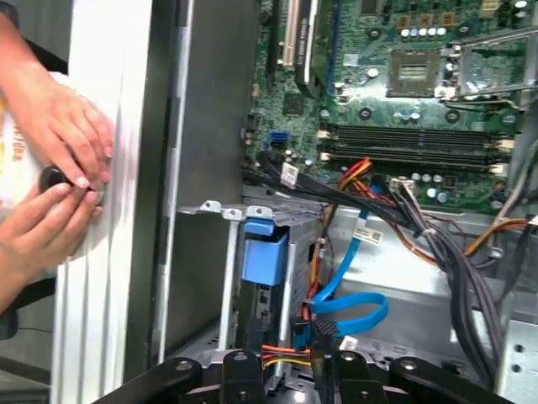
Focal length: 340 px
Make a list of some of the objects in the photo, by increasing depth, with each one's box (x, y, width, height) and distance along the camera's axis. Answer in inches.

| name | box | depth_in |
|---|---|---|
| blue plastic latch | [244, 218, 31, 19] | 7.9 |
| green motherboard | [245, 0, 289, 214] | 12.5 |

